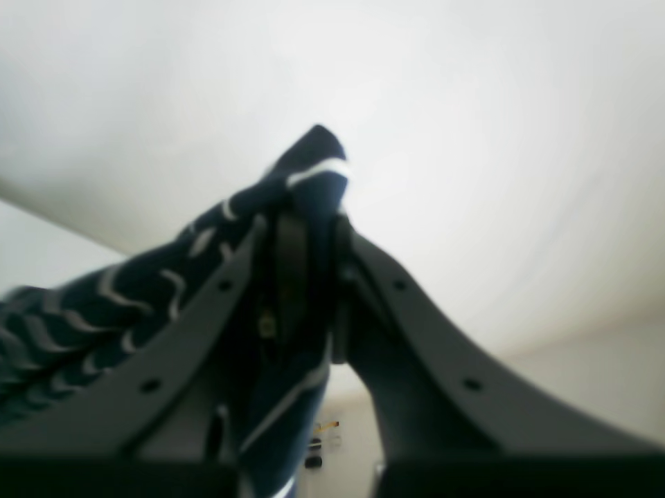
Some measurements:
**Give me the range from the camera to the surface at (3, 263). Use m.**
0.517

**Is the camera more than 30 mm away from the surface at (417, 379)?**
yep

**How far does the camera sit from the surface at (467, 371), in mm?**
61

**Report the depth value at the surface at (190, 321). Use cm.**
7.2

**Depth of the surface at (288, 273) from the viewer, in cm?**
9.7

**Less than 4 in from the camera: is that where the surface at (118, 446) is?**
yep

